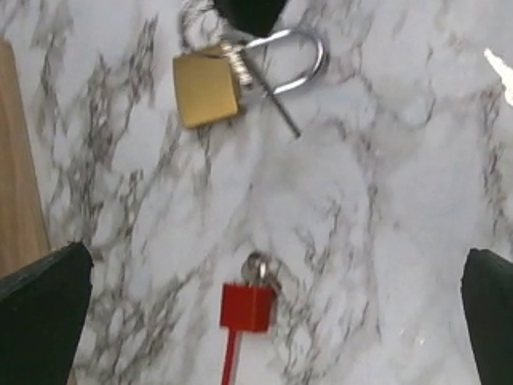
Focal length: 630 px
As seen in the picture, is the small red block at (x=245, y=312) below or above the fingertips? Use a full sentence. The small red block at (x=245, y=312) appears below the fingertips in the picture.
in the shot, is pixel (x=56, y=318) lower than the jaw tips Yes.
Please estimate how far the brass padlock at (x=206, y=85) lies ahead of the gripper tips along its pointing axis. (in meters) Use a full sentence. Moving straight along its axis, the tool tip reaches the level of the brass padlock at (x=206, y=85) after 0.265 meters.
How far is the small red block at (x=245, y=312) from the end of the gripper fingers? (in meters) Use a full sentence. The Euclidean distance from the gripper fingertips to the small red block at (x=245, y=312) is 0.272 meters.
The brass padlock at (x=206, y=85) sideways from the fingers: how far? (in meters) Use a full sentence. The lateral move that lines the hand up with the brass padlock at (x=206, y=85) is 0.062 meters left.
